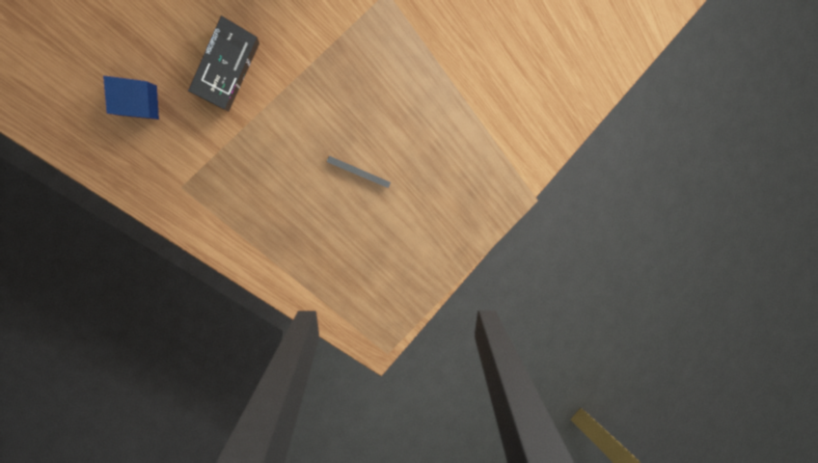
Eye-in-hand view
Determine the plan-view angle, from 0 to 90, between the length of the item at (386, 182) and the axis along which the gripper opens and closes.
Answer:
~23 degrees.
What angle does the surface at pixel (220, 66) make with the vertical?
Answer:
~90 degrees.
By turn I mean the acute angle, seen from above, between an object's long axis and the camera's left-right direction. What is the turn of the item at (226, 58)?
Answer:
~62 degrees.
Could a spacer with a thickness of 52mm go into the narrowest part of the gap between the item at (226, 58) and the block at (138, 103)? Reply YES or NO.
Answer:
NO.
